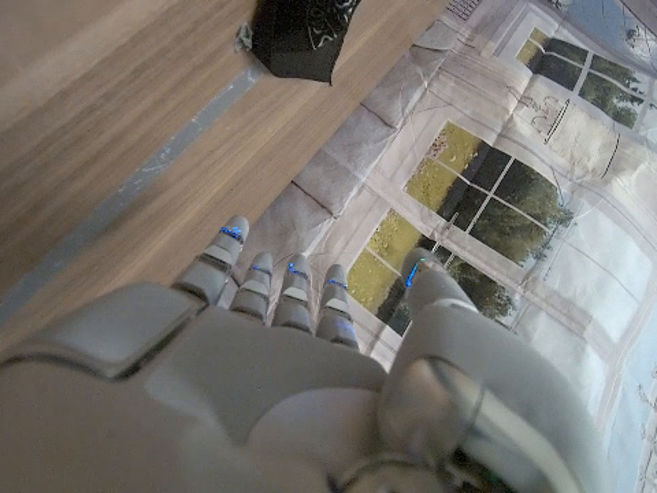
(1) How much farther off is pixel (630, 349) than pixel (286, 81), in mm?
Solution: Close to 214 mm.
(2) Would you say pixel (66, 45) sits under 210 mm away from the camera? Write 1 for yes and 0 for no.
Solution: 1
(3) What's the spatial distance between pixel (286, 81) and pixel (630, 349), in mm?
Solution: I get 634 mm.
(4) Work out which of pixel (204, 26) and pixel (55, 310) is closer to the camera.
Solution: That would be pixel (204, 26).
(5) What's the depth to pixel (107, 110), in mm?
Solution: The camera is 144 mm from pixel (107, 110).
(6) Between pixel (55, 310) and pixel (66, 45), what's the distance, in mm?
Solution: About 163 mm, straight-line.
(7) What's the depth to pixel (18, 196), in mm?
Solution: It's about 134 mm away.
